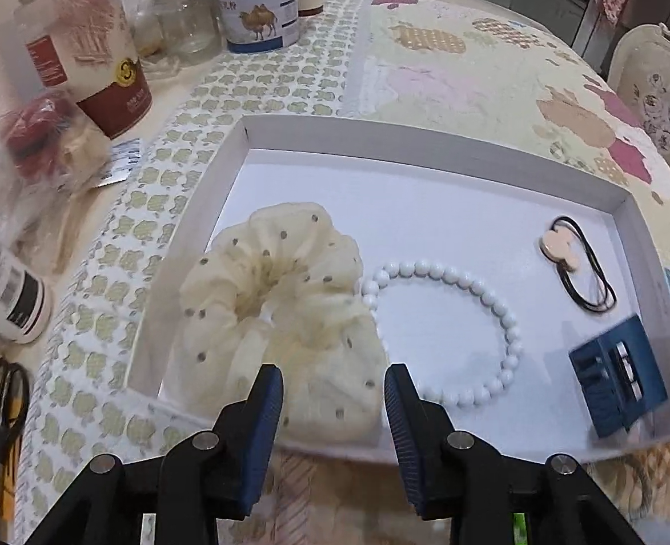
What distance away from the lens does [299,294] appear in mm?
172

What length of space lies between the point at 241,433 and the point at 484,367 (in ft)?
0.48

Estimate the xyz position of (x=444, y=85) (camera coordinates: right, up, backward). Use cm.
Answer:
(11.9, 20.5, -33.3)

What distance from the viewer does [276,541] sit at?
135 mm

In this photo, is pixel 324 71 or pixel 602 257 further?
pixel 324 71

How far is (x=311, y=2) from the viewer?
42.8cm

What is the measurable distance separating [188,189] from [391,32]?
0.37 m

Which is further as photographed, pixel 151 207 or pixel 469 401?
pixel 151 207

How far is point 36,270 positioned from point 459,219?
1.065 feet

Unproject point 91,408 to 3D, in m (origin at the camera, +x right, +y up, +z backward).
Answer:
(-0.146, -0.080, -0.162)

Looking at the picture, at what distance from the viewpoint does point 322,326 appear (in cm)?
16.3

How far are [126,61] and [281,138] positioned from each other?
0.19 m

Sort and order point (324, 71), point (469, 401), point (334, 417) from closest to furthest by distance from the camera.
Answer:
point (334, 417) → point (469, 401) → point (324, 71)

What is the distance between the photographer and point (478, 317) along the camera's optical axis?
0.20 metres

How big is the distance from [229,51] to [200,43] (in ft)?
0.14

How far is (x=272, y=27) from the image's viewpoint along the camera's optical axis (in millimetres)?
345

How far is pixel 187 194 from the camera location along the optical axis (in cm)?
24.5

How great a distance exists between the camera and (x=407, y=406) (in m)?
0.09

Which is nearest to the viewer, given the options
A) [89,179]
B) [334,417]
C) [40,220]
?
[334,417]

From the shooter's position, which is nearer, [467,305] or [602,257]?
[467,305]

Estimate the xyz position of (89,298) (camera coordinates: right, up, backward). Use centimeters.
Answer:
(-16.8, -1.6, -19.8)

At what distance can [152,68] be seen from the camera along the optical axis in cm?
35.9

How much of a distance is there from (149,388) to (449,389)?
0.511 ft
